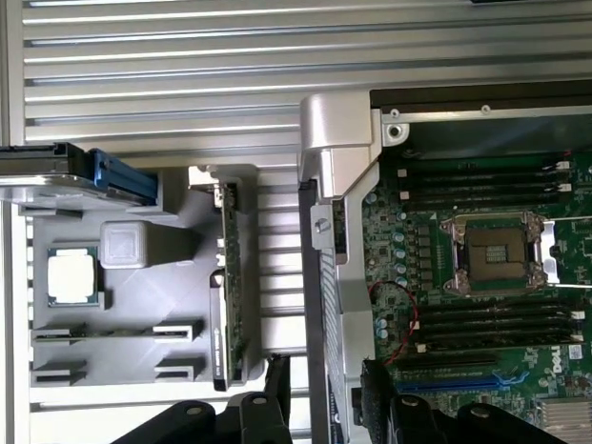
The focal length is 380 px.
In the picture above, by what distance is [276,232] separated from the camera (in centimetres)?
36.9

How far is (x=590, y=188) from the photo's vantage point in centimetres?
35.1

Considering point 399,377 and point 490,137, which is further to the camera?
point 399,377

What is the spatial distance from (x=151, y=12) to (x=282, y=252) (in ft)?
0.917

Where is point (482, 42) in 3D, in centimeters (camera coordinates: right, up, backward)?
(19.2, 18.5, -38.5)

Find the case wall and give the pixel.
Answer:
(321, 280)

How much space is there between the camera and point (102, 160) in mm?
239

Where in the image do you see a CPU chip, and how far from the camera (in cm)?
[71, 278], 34.4 cm

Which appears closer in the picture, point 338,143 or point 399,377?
point 338,143

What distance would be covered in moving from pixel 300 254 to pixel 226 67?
20.3 cm

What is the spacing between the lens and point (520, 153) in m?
0.346

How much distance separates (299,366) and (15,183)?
273 millimetres

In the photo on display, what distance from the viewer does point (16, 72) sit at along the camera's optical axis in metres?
0.378

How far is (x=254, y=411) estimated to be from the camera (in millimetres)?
90

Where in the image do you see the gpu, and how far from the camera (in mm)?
(231,280), 296 mm

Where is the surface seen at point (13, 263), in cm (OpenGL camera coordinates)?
(-27.9, -4.1, -36.7)

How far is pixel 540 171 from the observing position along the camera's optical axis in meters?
0.348

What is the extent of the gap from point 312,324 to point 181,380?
12.8 centimetres

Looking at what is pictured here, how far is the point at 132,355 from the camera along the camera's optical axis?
355 millimetres

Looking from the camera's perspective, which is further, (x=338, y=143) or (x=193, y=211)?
(x=193, y=211)

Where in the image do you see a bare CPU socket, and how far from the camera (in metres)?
[500,253], 0.346 metres
